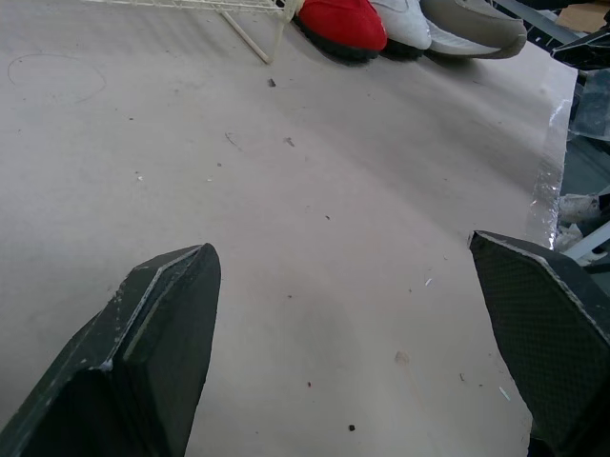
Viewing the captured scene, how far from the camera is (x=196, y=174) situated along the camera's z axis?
168mm

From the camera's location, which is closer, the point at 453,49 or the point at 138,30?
the point at 138,30

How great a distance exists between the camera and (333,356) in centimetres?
13.1

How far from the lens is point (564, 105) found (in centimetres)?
43.6

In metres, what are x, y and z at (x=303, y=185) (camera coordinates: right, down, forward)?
(-0.001, -0.020, 0.188)

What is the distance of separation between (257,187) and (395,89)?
185mm

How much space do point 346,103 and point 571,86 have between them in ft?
1.382

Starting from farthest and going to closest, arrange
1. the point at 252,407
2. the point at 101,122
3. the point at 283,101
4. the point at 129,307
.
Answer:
the point at 283,101 → the point at 101,122 → the point at 252,407 → the point at 129,307

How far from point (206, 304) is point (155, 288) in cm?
2.0

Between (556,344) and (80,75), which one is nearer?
(556,344)

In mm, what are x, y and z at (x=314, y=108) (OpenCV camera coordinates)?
(5, -75, 241)

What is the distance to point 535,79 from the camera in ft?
1.533

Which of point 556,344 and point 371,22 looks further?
point 371,22

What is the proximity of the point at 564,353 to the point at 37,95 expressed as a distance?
20.9 centimetres

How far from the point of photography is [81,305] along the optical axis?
114 mm

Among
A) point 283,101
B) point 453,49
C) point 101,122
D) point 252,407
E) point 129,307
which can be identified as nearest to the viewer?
point 129,307

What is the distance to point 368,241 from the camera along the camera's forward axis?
176 mm

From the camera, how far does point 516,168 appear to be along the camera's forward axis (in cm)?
28.3

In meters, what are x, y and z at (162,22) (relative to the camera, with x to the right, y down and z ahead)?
(-0.094, -0.134, 0.248)

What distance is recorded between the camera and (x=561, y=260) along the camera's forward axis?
0.239ft

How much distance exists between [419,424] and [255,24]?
0.935ft

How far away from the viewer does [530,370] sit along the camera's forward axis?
0.245 ft

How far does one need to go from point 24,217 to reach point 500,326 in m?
0.147
